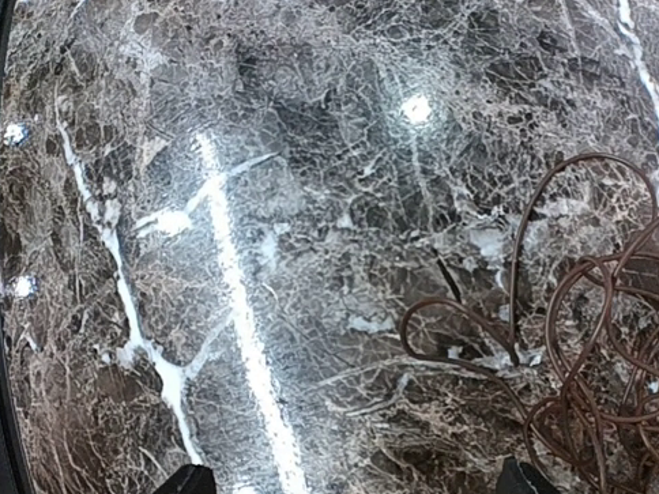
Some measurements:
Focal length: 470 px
camera to the surface at (158, 34) distance pls
Report lengths in inches.

8.6 inches or so.

Which one is closer up, the surface at (115, 364) or the surface at (568, 418)?

Should be the surface at (568, 418).

Say the depth of the surface at (573, 460). Report lengths in inches.

Its depth is about 5.1 inches.

Ranking the surface at (230, 470) and the surface at (157, 110) by distance from the camera, which comes out farther?

That would be the surface at (157, 110).

dist the surface at (573, 460) to the surface at (180, 310)? Report lengths in inches.

It comes to 6.2 inches.

Camera-to-surface at (180, 310) range? Report lengths in inches.

7.1 inches from the camera.

